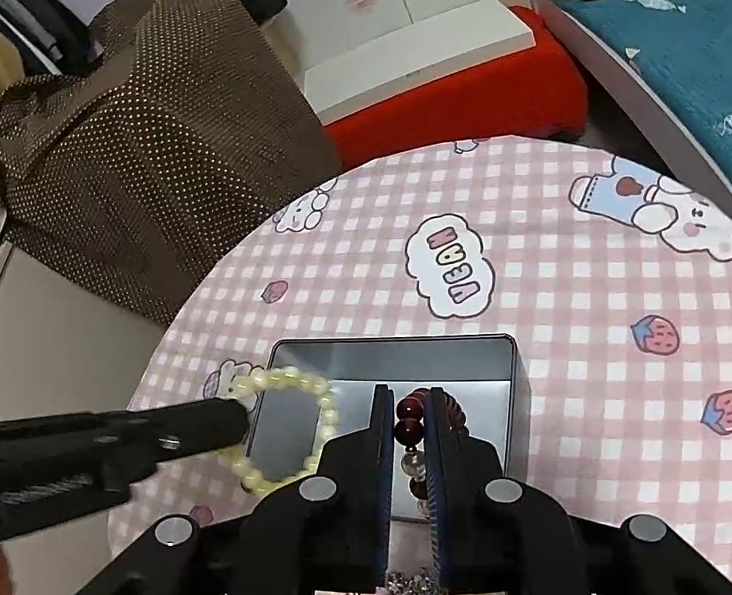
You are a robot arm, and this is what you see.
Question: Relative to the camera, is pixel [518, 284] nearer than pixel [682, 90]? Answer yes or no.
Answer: yes

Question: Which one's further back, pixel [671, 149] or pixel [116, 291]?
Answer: pixel [116, 291]

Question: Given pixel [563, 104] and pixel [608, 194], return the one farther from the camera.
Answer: pixel [563, 104]

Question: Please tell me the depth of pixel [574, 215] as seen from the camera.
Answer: 31cm

